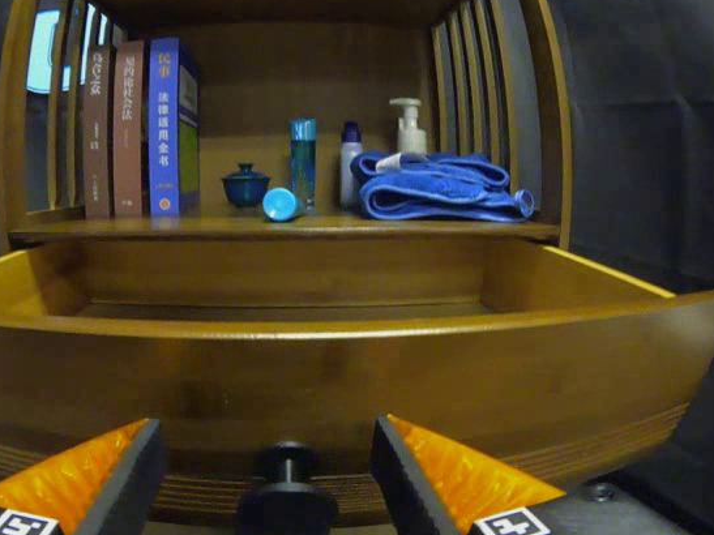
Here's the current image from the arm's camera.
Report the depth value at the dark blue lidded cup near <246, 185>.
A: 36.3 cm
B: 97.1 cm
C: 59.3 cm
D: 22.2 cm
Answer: C: 59.3 cm
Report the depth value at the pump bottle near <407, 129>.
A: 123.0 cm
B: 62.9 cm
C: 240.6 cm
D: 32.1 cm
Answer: B: 62.9 cm
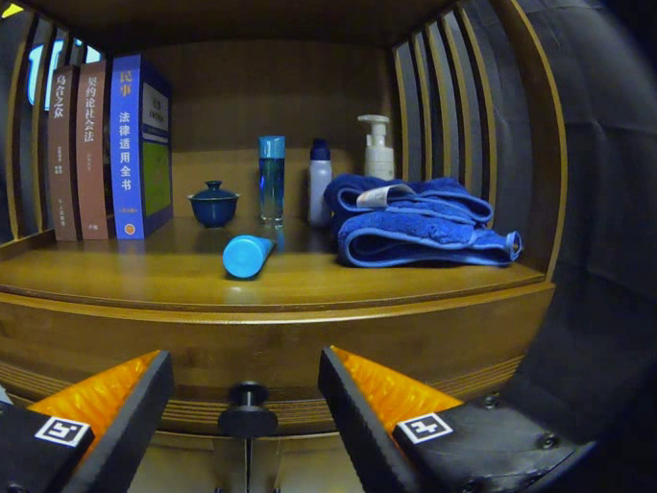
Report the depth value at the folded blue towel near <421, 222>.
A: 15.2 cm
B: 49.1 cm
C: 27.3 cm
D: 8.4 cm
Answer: C: 27.3 cm
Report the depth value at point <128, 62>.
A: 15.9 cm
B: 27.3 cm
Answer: B: 27.3 cm
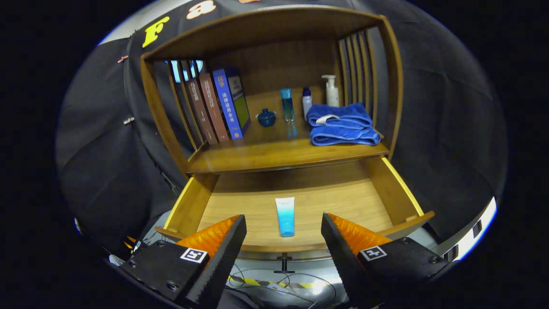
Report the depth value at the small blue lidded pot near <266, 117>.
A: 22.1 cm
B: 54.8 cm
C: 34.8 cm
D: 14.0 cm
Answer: B: 54.8 cm
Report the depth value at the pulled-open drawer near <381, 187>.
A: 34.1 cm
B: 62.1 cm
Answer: A: 34.1 cm
